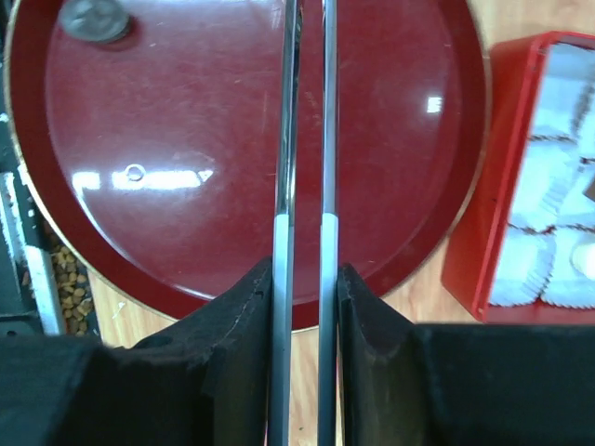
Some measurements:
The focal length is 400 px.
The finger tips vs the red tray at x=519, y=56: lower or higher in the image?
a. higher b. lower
b.
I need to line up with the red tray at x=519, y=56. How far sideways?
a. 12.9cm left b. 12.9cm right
b.
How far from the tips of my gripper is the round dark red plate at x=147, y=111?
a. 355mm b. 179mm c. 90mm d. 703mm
b.
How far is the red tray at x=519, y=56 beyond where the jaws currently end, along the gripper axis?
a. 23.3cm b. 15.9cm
b.
